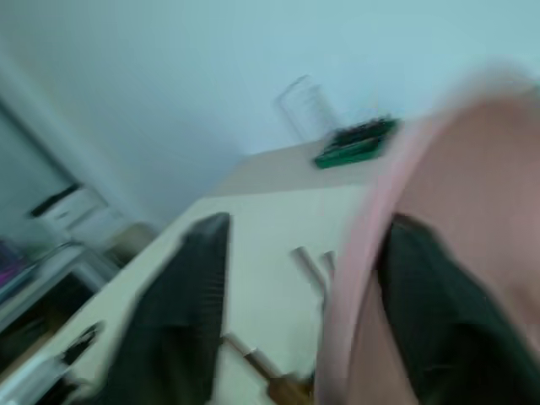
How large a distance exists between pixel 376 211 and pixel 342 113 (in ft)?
2.304

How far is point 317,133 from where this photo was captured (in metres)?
0.805

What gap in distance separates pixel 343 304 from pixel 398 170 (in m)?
0.037

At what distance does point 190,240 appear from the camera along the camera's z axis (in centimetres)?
8.1

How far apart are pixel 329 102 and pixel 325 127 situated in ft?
0.208

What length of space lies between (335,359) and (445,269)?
3.1cm

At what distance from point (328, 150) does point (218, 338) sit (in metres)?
0.649

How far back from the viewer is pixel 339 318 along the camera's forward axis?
77 mm

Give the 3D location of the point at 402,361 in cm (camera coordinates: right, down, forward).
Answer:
(3.0, 3.5, 7.1)

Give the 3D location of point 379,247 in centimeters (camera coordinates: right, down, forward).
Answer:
(2.8, 1.1, 8.1)

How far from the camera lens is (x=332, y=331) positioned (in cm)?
7.7

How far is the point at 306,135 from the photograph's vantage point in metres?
0.824

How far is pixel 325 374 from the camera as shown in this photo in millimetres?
76

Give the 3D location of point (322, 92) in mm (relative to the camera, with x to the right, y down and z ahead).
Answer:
(127, -243, 734)

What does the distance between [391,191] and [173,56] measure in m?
0.932

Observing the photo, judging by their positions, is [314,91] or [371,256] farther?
[314,91]

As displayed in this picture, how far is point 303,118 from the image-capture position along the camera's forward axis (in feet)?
2.622

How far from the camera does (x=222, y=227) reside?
0.291 ft

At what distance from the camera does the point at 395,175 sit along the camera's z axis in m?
0.085

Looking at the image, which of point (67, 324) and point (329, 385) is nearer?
point (329, 385)
